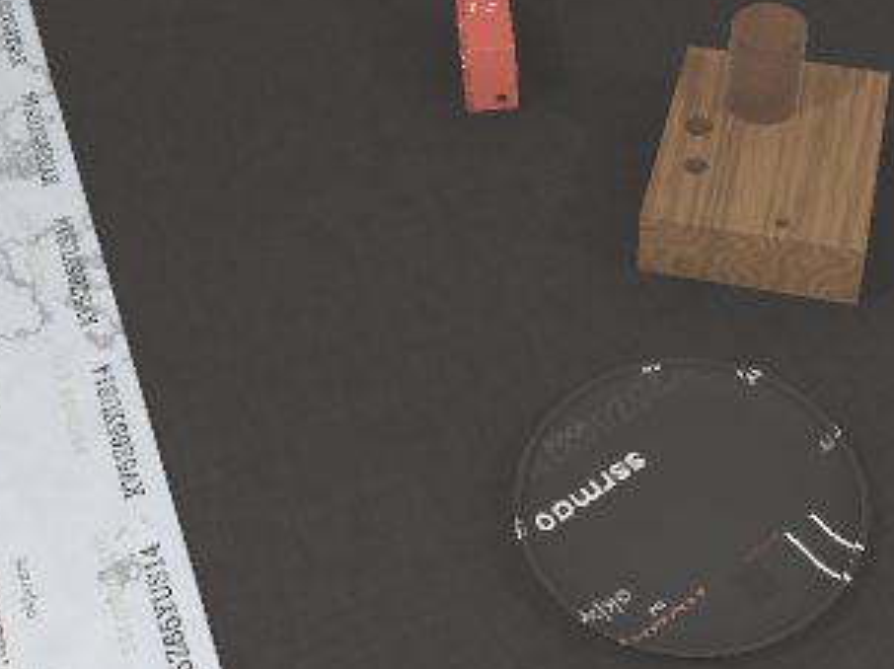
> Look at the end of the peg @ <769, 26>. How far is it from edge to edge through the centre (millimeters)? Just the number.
35
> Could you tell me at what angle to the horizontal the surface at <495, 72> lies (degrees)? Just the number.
90
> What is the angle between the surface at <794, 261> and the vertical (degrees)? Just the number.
0
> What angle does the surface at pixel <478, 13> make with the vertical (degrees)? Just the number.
90
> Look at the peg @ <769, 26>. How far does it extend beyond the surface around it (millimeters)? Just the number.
46
